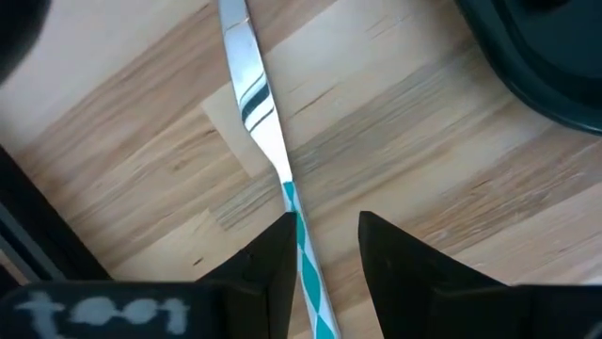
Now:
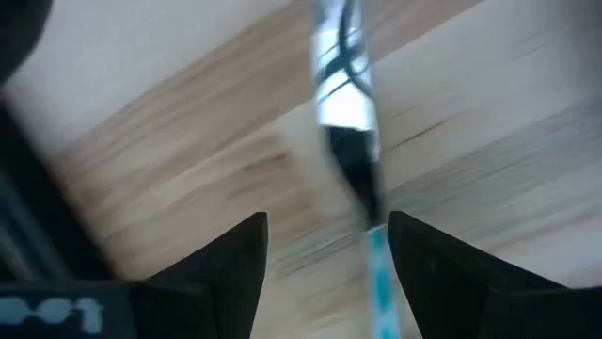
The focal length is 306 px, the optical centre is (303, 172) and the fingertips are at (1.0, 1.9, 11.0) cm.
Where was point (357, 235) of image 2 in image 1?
[278, 188]
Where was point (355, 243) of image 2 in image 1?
[276, 195]
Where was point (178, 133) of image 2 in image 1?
[123, 122]
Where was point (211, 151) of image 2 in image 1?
[153, 133]
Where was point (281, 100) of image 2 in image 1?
[204, 86]
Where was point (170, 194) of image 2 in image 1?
[124, 173]
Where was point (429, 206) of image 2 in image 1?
[328, 158]
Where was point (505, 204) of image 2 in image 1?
[379, 151]
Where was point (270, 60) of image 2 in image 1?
[192, 54]
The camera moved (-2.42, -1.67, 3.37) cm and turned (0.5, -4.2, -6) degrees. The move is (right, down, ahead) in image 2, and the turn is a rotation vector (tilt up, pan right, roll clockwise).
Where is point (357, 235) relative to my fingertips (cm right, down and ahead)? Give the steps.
In image 1: (278, 188)
Lens distortion: small
Corrected for the turn = (278, 188) rotated by (-0.5, 4.2, 6) degrees = (299, 189)
Parallax in x = 299 − 357 = -58 px
Pixels from centre = 299 − 303 = -4 px
Depth = (focal length × move right − pixels from centre × move ahead) ÷ parallax = (306 × (-2.42) − (-4) × 3.37) ÷ (-58) = (-740.52 − (-13.48)) ÷ (-58) = -727.04 ÷ (-58) = 12.5 cm
Right of the camera = (x − centre x) × depth ÷ focal length = (357 − 303) × 12.5 ÷ 306 = 2.2 cm
Down from the camera = (y − centre y) × depth ÷ focal length = (235 − 172) × 12.5 ÷ 306 = 2.6 cm
From the fingertips = (right, down, depth) − fingertips = (2.2, 2.6, 12.5) − (1.0, 1.9, 11.0) = (1.2, 0.7, 1.5) cm
Is that point where the fingertips would close? maybe
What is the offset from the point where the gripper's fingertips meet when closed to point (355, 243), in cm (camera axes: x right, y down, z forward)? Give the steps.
In image 1: (276, 195)
Lens distortion: small
Corrected for the turn = (276, 195) rotated by (-0.5, 4.2, 6) degrees = (296, 196)
Parallax in x = 296 − 355 = -59 px
Pixels from centre = 296 − 303 = -7 px
Depth = (focal length × move right − pixels from centre × move ahead) ÷ parallax = (306 × (-2.42) − (-7) × 3.37) ÷ (-59) = (-740.52 − (-23.59)) ÷ (-59) = -716.93 ÷ (-59) = 12.2 cm
Right of the camera = (x − centre x) × depth ÷ focal length = (355 − 303) × 12.2 ÷ 306 = 2.1 cm
Down from the camera = (y − centre y) × depth ÷ focal length = (243 − 172) × 12.2 ÷ 306 = 2.8 cm
From the fingertips = (right, down, depth) − fingertips = (2.1, 2.8, 12.2) − (1.0, 1.9, 11.0) = (1.1, 0.9, 1.2) cm
Is that point where the fingertips would close? maybe
